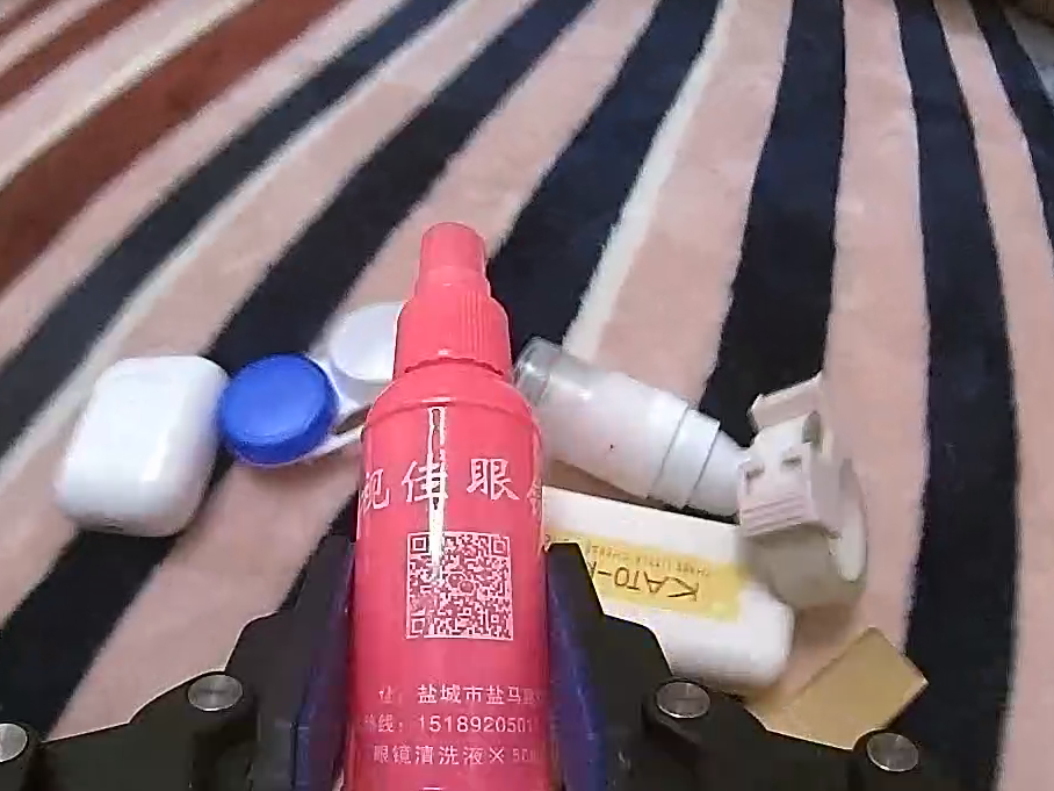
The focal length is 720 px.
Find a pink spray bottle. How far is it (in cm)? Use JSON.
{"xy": [448, 601], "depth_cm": 9.7}
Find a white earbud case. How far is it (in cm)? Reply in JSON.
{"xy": [141, 444], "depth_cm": 16.9}
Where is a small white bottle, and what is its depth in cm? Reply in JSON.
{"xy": [632, 429], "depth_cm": 15.4}
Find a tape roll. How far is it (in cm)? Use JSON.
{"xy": [807, 539], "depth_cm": 12.1}
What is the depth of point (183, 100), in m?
0.313
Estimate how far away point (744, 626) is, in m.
0.128
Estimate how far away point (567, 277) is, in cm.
20.9
